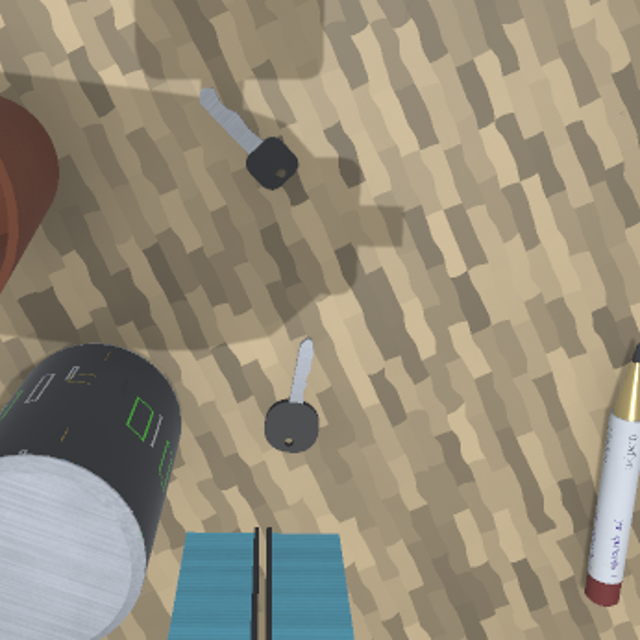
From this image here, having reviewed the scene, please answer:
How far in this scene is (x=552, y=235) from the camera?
1.192 ft

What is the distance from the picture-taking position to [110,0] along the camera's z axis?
324 mm

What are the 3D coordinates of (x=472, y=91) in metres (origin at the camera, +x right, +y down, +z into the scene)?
(0.062, -0.094, 0.342)

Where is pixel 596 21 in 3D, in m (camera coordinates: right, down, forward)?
(0.111, -0.120, 0.335)

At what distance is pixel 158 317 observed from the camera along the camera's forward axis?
14.46 inches

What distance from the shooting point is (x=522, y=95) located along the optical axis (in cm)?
34.3

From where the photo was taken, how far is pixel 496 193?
35.6 cm

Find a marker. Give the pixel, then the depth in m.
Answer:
[618, 489], 0.387 m

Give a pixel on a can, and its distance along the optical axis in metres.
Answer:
(56, 504), 0.271 metres

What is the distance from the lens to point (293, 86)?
0.338 meters

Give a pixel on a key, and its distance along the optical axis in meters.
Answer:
(256,148), 0.342 meters

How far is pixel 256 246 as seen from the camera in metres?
0.359

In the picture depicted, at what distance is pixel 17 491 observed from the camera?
269 millimetres
